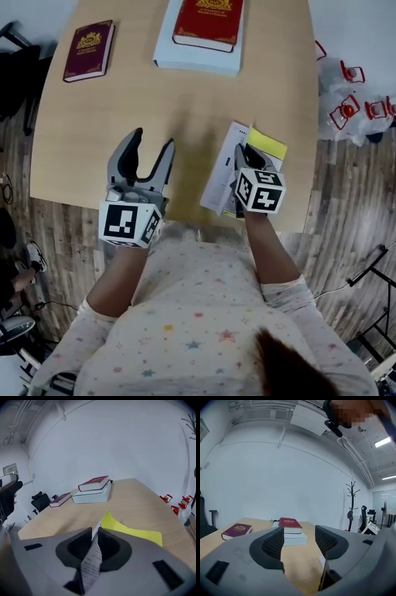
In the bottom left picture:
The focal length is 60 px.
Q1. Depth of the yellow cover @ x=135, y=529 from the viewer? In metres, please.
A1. 0.141 metres.

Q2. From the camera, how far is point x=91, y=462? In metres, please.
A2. 0.702 metres.

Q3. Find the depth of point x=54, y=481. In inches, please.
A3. 40.7 inches.

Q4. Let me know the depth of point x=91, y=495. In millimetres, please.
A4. 325 millimetres.

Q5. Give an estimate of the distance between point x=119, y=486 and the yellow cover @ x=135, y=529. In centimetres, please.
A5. 41.7 centimetres.

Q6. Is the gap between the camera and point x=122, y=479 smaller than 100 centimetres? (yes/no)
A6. Yes.

